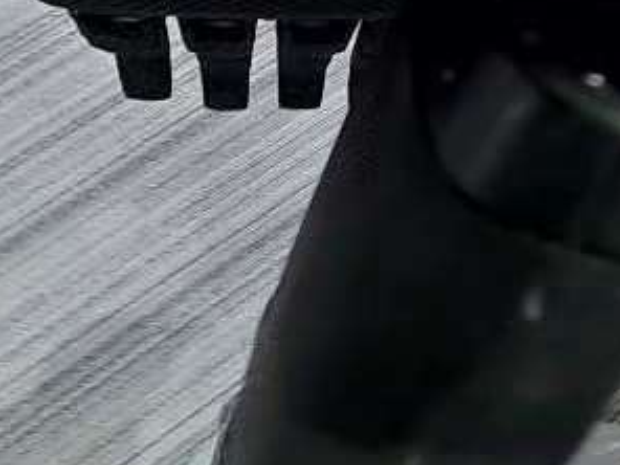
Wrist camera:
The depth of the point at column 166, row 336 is 23.6 inches.
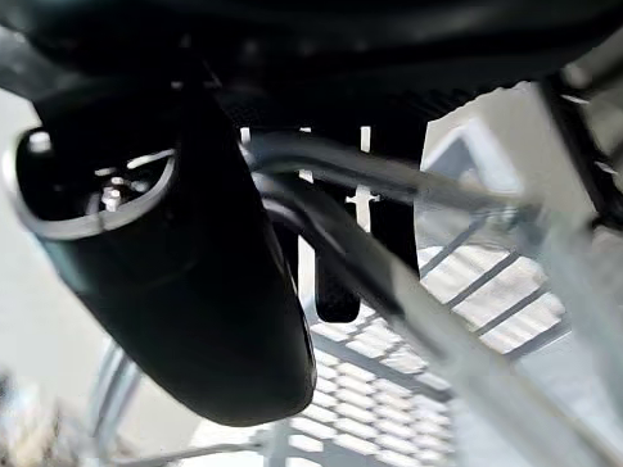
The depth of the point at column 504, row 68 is 2.5 inches.
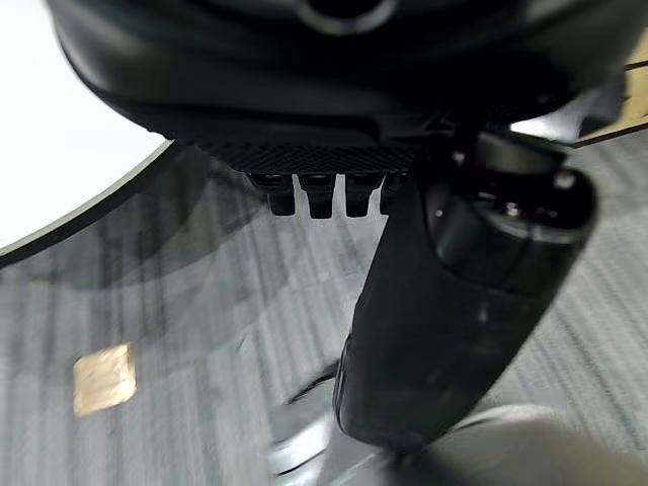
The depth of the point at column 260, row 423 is 24.0 inches.
